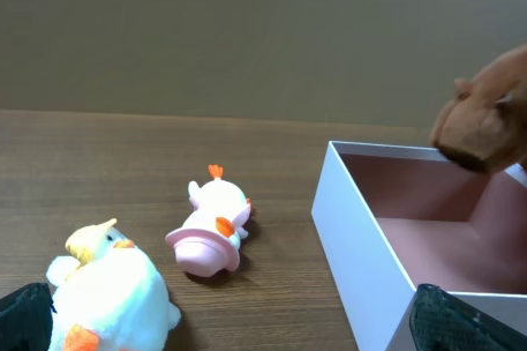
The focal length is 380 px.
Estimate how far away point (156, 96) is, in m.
0.60
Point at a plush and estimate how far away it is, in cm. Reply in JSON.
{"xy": [503, 127], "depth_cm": 24.7}
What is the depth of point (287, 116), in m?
0.64
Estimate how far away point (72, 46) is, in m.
0.55
